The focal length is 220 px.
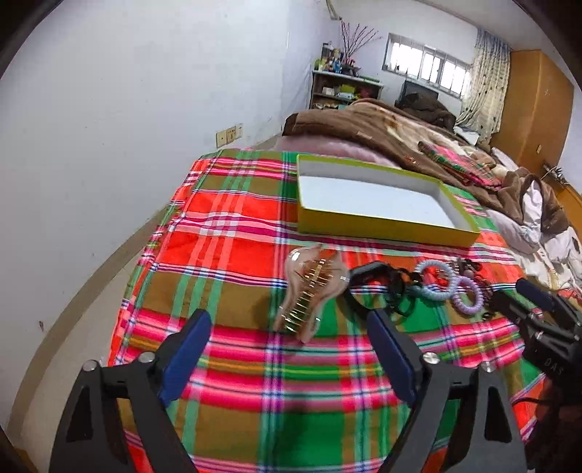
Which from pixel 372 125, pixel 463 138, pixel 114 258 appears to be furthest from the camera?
pixel 463 138

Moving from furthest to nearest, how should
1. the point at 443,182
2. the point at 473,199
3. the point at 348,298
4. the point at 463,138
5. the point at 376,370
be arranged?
1. the point at 463,138
2. the point at 443,182
3. the point at 473,199
4. the point at 348,298
5. the point at 376,370

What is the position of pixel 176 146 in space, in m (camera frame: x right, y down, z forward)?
(-0.502, -0.474, 0.846)

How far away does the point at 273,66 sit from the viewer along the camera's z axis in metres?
1.186

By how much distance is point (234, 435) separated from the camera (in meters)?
0.107

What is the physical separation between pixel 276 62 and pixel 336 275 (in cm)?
171.9

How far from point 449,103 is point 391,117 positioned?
174.8 centimetres

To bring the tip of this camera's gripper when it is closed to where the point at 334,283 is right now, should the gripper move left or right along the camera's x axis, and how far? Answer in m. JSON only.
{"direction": "right", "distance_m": 0.034}

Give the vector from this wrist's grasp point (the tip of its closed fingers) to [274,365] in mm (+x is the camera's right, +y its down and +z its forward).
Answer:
(-9, 49, 18)

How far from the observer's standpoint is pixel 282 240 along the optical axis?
235mm

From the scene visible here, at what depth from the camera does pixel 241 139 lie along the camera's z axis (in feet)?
4.203

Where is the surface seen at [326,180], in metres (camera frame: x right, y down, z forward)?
(0.061, -0.112, 0.340)

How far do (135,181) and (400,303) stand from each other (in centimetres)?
95.1

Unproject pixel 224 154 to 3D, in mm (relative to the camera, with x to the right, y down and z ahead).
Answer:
(-117, -179, 378)

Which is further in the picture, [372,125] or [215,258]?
[372,125]

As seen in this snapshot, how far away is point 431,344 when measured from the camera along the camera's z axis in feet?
0.533

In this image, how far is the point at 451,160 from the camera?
672 millimetres

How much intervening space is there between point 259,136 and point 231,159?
1.280 metres

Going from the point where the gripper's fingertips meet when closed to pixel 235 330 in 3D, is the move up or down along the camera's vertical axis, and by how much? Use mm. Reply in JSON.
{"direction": "down", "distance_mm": 28}

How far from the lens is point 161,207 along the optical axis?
0.908 metres

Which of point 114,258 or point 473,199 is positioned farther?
point 114,258

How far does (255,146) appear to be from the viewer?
146.2 cm

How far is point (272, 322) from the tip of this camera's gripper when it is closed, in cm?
5.0

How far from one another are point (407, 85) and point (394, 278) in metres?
2.679

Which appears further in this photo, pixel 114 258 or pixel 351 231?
pixel 114 258

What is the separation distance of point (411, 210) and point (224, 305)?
29.9 centimetres

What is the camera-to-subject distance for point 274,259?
21.8cm
